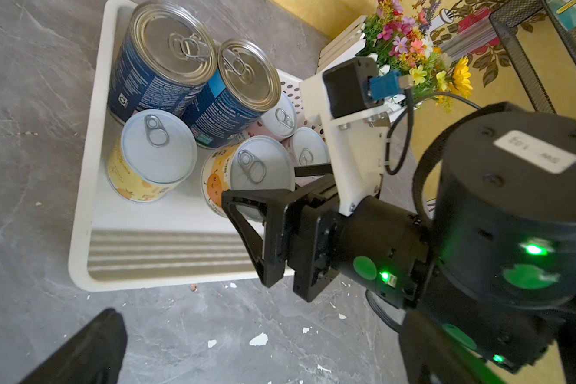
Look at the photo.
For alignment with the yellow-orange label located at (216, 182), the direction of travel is left.
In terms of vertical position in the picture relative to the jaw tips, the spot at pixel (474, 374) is further down.
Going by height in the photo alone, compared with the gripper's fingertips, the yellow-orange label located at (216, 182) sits higher.
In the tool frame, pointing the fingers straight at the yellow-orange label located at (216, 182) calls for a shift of 4 centimeters left and 5 centimeters down.
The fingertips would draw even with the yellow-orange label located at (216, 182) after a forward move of 17 centimeters.
